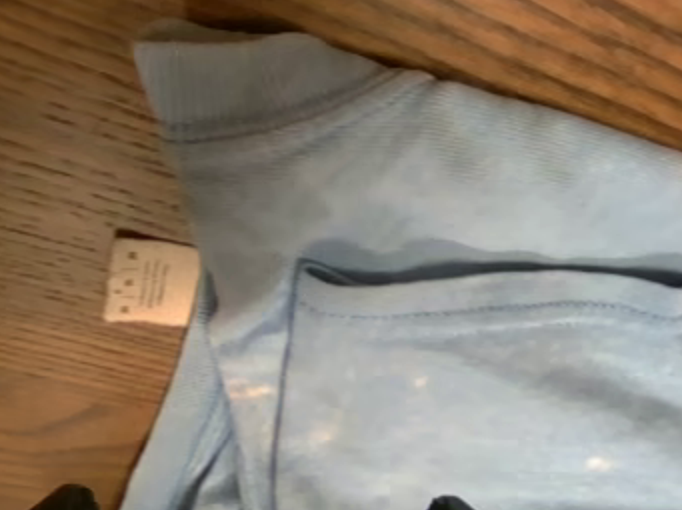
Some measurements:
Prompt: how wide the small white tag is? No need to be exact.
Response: about 23 millimeters

